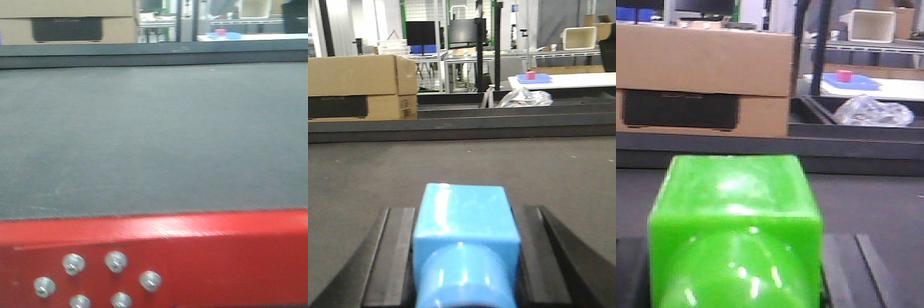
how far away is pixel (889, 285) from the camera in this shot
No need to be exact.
10 cm
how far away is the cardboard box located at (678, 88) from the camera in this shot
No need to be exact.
99 cm
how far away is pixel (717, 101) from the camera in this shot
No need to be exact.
101 cm
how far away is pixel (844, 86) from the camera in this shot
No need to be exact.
233 cm
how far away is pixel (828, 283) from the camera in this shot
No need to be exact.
10 cm
